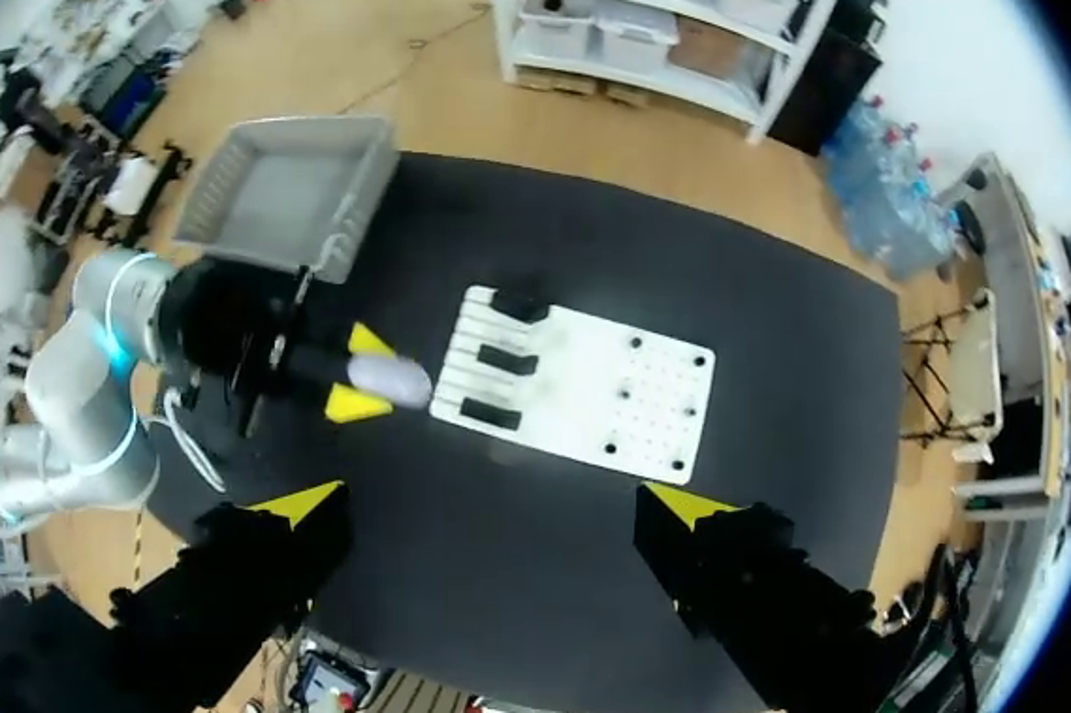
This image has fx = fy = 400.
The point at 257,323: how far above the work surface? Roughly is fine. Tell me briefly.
It's 21 cm up.
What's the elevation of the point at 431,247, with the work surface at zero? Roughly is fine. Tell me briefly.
Its height is 0 cm.
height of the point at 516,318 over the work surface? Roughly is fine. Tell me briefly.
It's 2 cm up.
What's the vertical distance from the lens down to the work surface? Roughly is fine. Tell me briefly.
The camera is at 43 cm.
